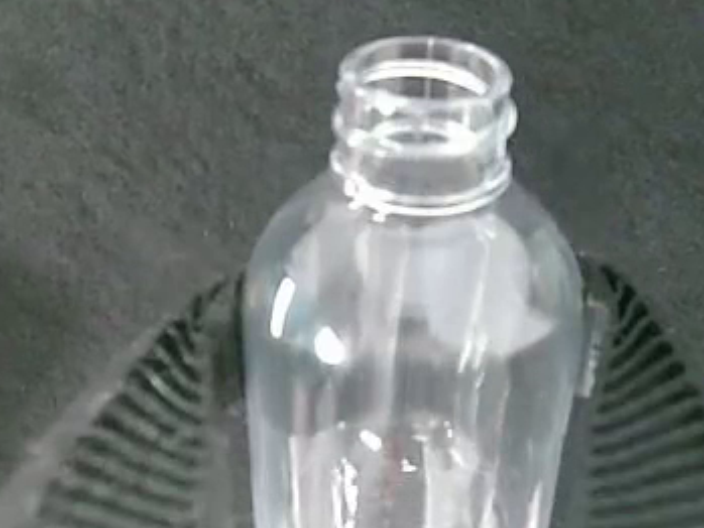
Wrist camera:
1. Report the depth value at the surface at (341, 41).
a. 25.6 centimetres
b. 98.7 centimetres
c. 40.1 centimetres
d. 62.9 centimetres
a. 25.6 centimetres
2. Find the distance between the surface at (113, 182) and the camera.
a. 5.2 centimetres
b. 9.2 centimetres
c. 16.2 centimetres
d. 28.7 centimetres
d. 28.7 centimetres
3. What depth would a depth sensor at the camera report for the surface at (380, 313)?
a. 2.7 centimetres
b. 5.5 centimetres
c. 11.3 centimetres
c. 11.3 centimetres
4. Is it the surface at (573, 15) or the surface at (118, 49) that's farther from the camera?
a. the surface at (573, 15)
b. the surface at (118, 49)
b. the surface at (118, 49)
